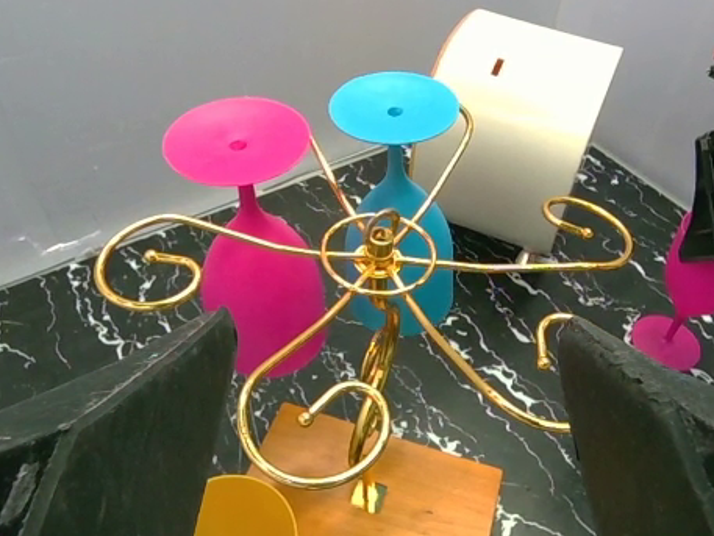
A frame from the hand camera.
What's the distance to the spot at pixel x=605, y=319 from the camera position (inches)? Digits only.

26.6

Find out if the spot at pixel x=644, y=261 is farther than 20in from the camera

yep

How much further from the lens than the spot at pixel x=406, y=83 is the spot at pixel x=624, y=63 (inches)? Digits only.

19.8

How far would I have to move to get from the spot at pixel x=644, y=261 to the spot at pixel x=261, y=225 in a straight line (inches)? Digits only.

22.0

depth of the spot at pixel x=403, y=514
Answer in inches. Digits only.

20.1

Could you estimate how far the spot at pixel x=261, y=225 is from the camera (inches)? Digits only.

14.4

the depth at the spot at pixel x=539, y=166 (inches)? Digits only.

23.0

